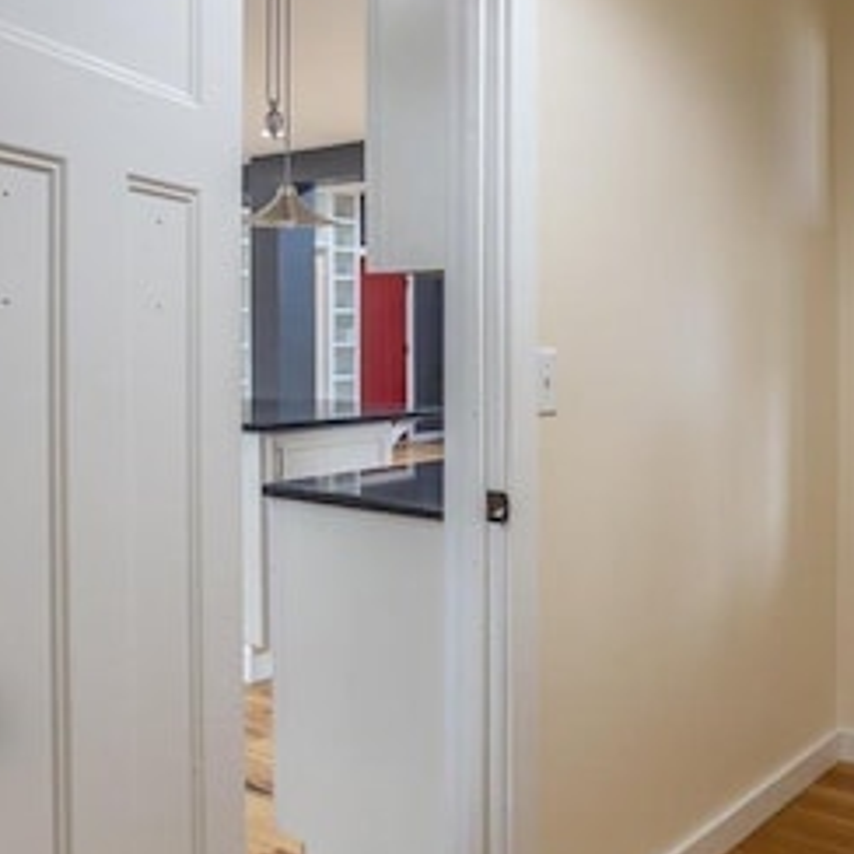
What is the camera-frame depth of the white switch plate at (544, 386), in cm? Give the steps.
Opposite edges: (546, 347), (545, 417)
Physical span across the line of sight ≈ 13.3 cm
Apparent span = sqrt((546 - 545)^2 + (417 - 347)^2) = 70 px
Focal length ≈ 1080 px
Distance = focal length * physical span / apparent span = 1080 * 13.3 / 70 = 205.2 cm
